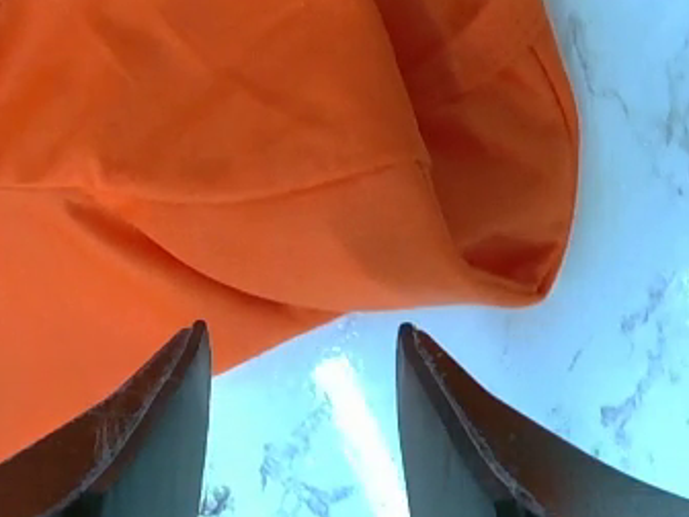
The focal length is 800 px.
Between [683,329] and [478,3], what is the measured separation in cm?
9.8

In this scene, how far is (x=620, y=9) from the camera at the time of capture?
0.669 feet

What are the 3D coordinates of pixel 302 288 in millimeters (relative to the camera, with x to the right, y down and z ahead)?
(-11, 8, 213)

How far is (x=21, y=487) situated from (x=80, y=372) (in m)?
0.19

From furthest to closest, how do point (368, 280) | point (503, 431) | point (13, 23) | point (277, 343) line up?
point (13, 23) > point (277, 343) > point (368, 280) > point (503, 431)

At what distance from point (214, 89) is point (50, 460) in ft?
0.53

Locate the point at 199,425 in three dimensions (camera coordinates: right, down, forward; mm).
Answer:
(-23, 27, 130)

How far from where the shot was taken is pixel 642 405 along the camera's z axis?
20.8 centimetres

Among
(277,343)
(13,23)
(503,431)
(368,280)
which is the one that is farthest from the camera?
(13,23)

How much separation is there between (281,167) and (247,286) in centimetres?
3.5

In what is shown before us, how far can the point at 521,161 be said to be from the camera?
20.5cm

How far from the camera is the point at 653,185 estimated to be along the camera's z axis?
20.4cm

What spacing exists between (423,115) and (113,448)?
144mm

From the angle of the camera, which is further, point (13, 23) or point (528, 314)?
point (13, 23)

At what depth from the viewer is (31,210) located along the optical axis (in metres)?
0.25

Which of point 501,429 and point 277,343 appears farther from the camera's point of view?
point 277,343

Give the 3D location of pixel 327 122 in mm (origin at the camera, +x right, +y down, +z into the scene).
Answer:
(-5, -35, 206)

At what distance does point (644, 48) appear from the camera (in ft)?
0.67

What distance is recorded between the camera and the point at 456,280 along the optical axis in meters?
0.20

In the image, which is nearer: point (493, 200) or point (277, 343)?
point (493, 200)

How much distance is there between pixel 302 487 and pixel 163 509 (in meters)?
0.14

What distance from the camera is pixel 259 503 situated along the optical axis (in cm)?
24.5

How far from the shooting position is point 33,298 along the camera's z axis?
257mm
